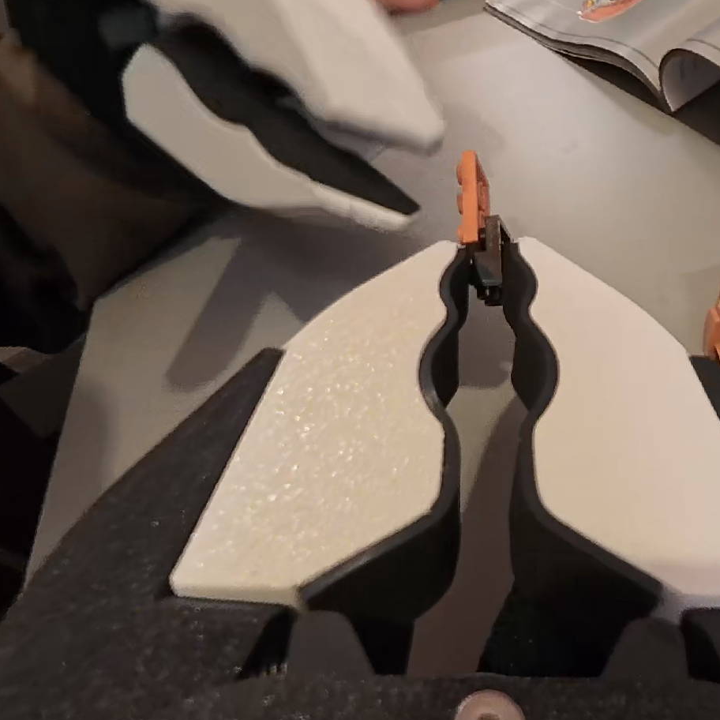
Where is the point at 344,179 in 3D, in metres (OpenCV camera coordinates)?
(-0.002, -0.041, 0.143)

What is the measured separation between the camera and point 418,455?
0.265ft

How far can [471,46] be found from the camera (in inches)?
14.25

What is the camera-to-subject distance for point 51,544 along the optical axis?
30.4cm

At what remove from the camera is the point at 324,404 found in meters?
0.089

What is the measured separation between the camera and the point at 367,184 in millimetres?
142

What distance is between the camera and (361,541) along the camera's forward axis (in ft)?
0.237

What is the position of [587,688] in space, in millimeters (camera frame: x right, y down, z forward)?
(19, 27, 53)

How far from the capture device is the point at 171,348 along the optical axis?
0.340 m

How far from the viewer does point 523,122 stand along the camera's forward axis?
297 millimetres

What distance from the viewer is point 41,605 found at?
0.072 m

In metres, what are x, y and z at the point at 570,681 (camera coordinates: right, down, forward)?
(0.018, 0.027, 0.054)
